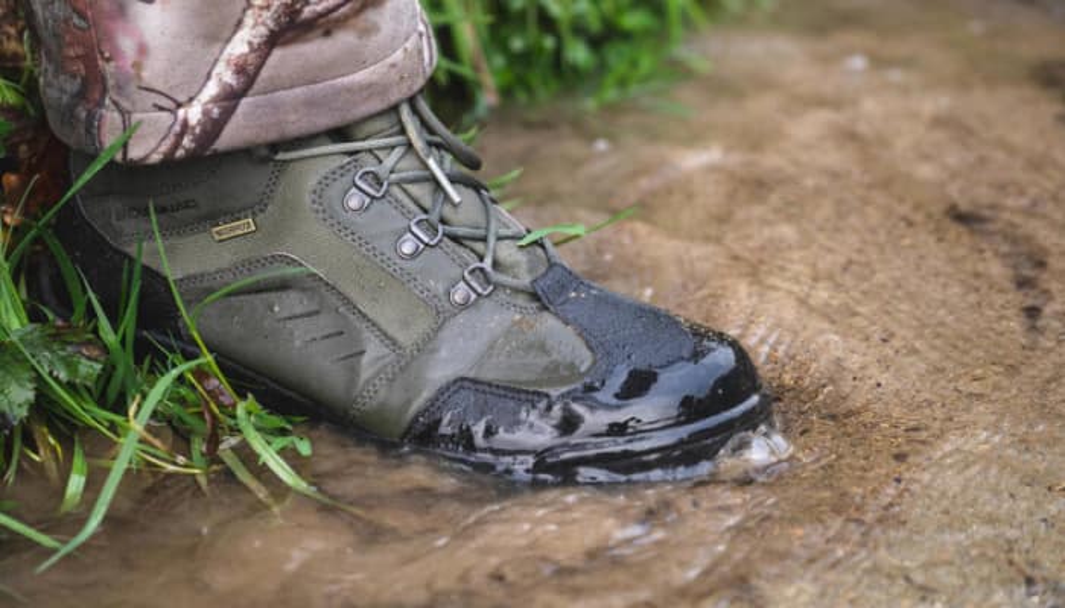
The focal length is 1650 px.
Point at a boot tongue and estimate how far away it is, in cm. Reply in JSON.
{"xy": [452, 215], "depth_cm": 65.3}
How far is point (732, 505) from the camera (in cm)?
61.4
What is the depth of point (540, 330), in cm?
64.0
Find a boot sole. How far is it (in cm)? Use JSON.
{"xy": [511, 465], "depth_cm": 63.5}
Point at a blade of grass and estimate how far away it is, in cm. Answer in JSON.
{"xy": [120, 464], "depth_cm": 60.5}
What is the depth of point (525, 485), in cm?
62.9
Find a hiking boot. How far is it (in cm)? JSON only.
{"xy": [410, 304], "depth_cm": 64.3}
